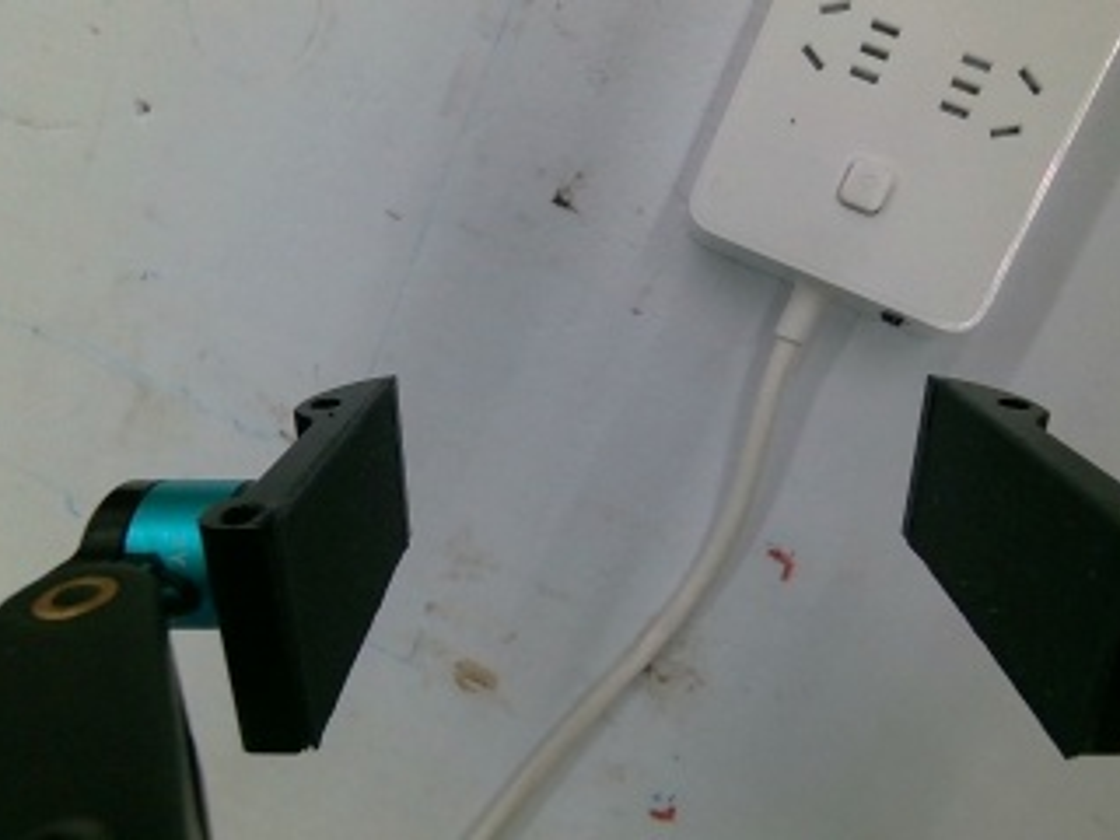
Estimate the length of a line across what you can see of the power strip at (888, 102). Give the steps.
Physical size ≈ 8.5 cm
Endpoints: (753, 44), (1052, 174)
Size in pixels = √((1052 − 753)² + (174 − 44)²) = 326 px
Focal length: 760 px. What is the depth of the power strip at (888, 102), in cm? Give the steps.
Distance from the camera = focal length × physical size ÷ size in pixels = 760 × 8.5 ÷ 326 = 19.8 cm
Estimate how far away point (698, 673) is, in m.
0.249
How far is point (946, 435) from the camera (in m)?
0.109
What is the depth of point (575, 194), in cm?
24.4
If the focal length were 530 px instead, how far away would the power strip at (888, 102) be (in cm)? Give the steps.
Distance from the camera = focal length × physical size ÷ size in pixels = 530 × 8.5 ÷ 326 = 13.8 cm
